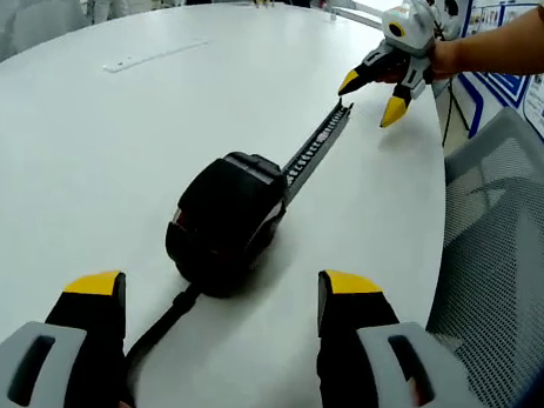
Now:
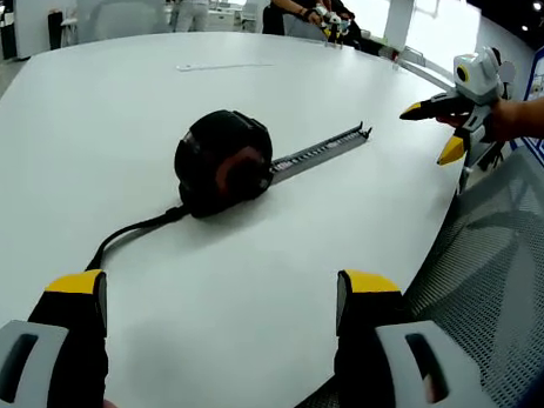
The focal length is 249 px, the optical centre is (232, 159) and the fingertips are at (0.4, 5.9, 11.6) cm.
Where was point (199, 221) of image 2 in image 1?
[217, 301]
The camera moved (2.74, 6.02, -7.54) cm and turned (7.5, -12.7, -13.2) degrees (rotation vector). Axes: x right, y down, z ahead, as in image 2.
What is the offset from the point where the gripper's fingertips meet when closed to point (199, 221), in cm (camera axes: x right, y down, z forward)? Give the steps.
Same point in image 1: (217, 301)
Lens distortion: too large to triangulate
Depth ~ 21.9 cm
Right of the camera ~ -3.1 cm
Down from the camera ~ 5.6 cm
Offset = (right, down, depth) - fingertips = (-3.1, 5.6, 21.9) - (0.4, 5.9, 11.6) = (-3.5, -0.3, 10.3) cm
Between the fingers? no
